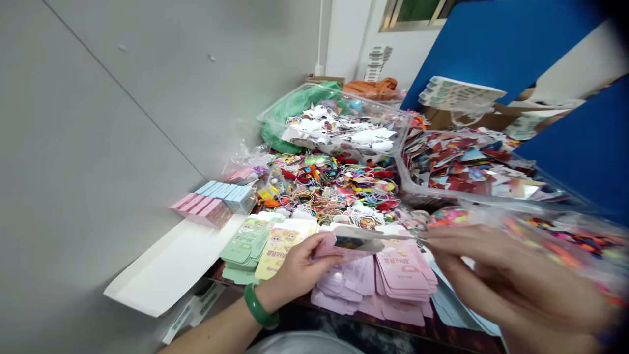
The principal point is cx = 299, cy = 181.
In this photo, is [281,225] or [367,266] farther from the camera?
[281,225]

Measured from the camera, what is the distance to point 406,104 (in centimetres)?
100.2

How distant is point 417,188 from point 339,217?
0.21m

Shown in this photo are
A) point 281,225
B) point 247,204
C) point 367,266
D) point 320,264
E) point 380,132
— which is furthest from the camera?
point 380,132

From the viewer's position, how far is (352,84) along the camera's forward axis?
1.39 meters

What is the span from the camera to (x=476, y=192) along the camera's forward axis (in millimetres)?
371

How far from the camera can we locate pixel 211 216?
366 millimetres

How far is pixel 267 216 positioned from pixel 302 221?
3.53 inches

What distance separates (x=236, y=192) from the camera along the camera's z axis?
41.0 cm

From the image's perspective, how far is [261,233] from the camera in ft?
1.14

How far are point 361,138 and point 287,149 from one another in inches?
11.68

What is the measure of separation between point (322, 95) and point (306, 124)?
196 mm

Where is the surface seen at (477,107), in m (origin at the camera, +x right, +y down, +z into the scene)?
(0.843, -0.464, 0.729)

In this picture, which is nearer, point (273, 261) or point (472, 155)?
point (273, 261)

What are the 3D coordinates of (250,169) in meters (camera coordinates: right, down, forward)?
(-0.171, -0.052, 0.526)

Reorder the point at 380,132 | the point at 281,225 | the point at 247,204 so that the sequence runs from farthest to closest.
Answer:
the point at 380,132
the point at 247,204
the point at 281,225

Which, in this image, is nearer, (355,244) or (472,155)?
(355,244)

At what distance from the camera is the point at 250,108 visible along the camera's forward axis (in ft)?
3.99

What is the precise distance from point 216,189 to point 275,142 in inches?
14.64

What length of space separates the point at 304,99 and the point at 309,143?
0.27m

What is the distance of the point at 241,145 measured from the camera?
57.7 cm

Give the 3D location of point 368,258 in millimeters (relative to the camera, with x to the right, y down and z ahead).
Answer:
(131, 197, 294)

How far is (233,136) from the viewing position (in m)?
1.13
